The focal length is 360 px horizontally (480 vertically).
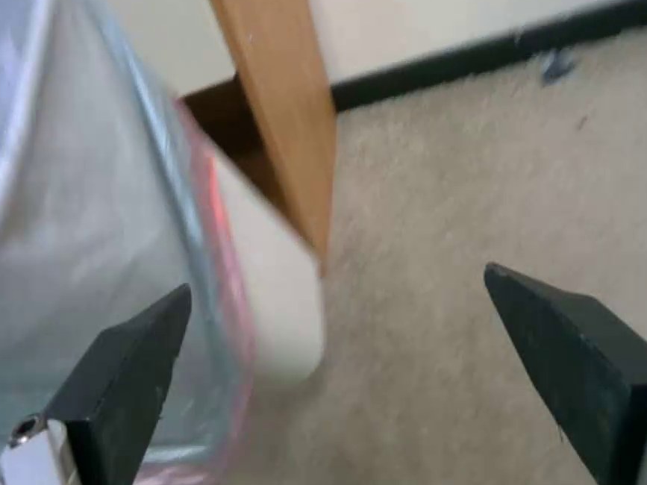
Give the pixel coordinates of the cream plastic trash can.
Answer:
(280,314)

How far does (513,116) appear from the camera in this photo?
2.174ft

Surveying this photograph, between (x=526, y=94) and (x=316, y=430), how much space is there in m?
0.58

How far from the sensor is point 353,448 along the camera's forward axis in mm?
452

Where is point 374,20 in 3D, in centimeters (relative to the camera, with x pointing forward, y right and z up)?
(67.3, 9.4, 30.7)

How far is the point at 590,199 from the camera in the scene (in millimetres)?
544

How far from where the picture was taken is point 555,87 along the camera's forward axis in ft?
2.19

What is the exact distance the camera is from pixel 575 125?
616 millimetres

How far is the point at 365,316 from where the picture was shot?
21.53 inches

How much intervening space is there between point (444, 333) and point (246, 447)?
29.2 centimetres

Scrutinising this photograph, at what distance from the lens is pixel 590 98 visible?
636 mm

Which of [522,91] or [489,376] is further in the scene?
[522,91]

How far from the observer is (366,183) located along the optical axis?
0.68 m

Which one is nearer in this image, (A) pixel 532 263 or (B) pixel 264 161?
(A) pixel 532 263

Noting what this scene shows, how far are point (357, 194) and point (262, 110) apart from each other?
0.963ft

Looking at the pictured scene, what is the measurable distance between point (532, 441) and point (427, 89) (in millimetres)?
527

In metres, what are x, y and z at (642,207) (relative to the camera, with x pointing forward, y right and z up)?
(0.518, 0.447, 0.036)

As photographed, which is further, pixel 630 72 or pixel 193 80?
pixel 630 72
